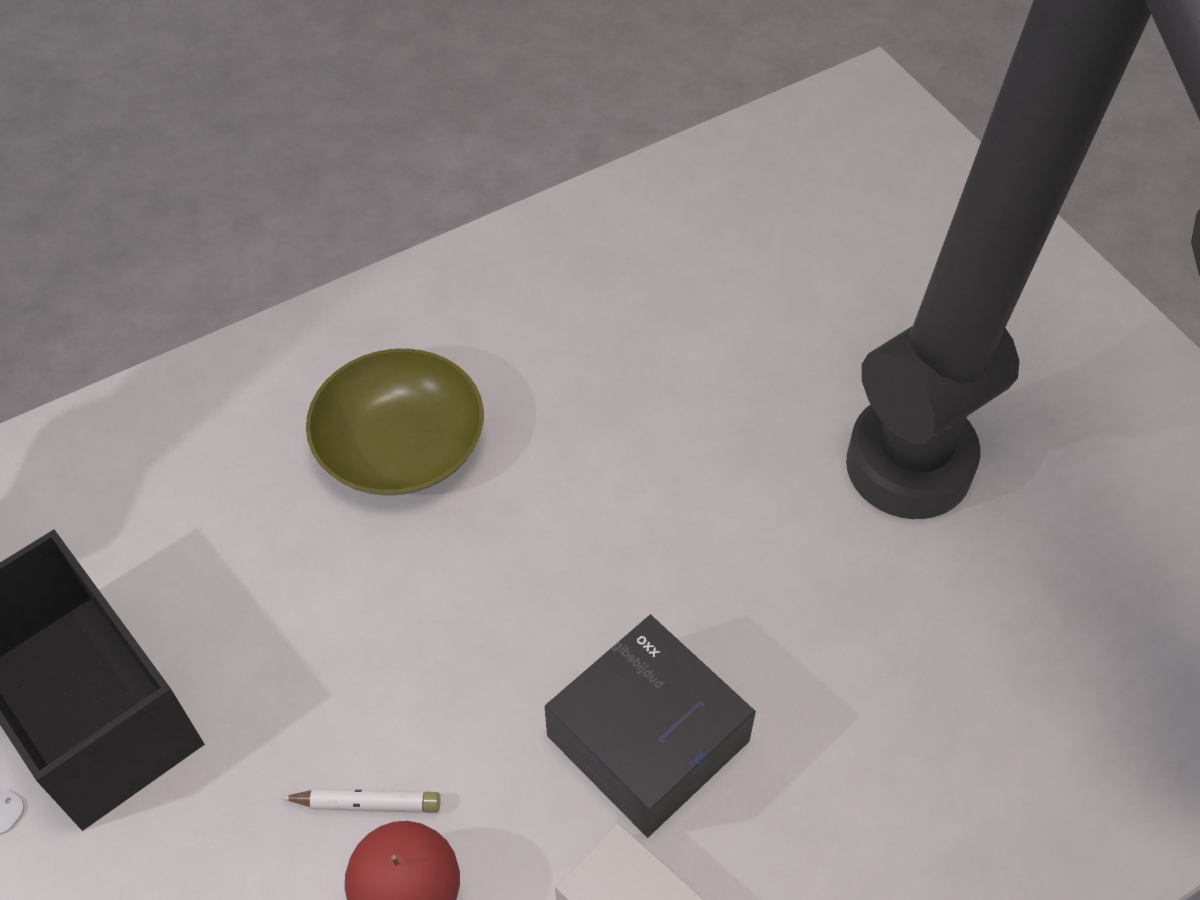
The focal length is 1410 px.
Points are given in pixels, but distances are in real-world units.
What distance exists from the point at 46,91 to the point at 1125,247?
182.5 centimetres

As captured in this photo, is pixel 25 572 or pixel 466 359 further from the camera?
pixel 466 359

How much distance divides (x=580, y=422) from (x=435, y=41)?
1665 mm

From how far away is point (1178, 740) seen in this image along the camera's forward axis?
0.89 meters

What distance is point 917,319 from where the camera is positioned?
0.87m

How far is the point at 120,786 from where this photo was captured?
85.7 centimetres

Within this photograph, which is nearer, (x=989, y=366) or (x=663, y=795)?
(x=663, y=795)

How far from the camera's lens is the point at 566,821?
86.4cm

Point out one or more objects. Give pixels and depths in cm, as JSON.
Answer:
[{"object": "marker", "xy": [368, 800], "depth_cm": 85.9}, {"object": "box", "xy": [649, 724], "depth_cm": 84.7}]

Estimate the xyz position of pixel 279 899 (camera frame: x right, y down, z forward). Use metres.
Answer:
(-0.190, 0.267, 0.838)

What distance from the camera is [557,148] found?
2.36 m

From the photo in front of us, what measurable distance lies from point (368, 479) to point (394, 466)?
0.02m

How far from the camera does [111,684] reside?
0.91 meters

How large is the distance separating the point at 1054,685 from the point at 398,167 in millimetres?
1675

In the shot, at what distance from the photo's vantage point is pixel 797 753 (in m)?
0.89

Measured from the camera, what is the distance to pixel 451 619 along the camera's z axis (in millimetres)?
942

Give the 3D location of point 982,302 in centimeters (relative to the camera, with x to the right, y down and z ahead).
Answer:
(21.9, -8.4, 80.8)

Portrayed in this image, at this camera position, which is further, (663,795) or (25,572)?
(25,572)
